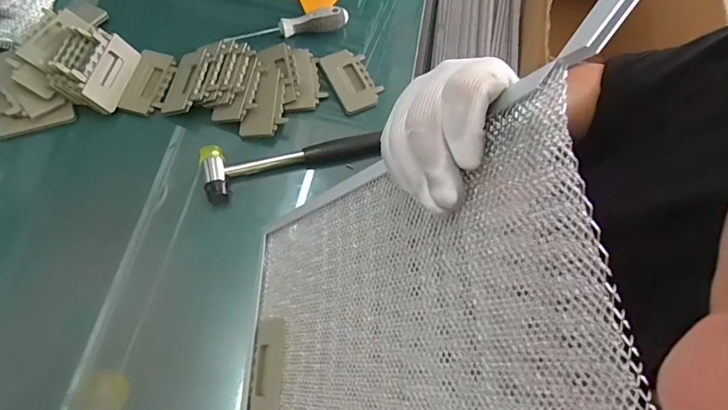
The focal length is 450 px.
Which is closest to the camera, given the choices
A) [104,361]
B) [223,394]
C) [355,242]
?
[355,242]

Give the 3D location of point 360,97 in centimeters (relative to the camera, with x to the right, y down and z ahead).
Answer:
(-0.5, -13.0, 54.4)

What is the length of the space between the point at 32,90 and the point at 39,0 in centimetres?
14.9

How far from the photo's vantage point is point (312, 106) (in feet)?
1.752

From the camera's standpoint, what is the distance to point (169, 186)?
104.3 cm

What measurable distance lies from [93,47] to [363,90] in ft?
1.022

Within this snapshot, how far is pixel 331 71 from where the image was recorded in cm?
55.2

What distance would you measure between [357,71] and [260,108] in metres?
0.133

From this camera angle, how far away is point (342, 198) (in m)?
0.361

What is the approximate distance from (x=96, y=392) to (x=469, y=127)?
977 millimetres

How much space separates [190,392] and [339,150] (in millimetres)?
779

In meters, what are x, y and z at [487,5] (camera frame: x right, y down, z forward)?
(0.243, -0.395, 0.894)

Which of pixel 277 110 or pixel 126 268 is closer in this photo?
pixel 277 110

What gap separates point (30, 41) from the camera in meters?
0.480

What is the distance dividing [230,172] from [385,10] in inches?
19.83

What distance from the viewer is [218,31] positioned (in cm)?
76.8

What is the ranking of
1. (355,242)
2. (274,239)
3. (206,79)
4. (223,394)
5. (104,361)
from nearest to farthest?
1. (355,242)
2. (274,239)
3. (206,79)
4. (104,361)
5. (223,394)

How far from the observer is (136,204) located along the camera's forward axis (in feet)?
3.107

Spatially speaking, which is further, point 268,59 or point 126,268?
point 126,268

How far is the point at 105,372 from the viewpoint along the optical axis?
0.913 meters

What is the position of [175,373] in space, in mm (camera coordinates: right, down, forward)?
(-420, 374, 999)

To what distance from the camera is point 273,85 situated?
524 mm
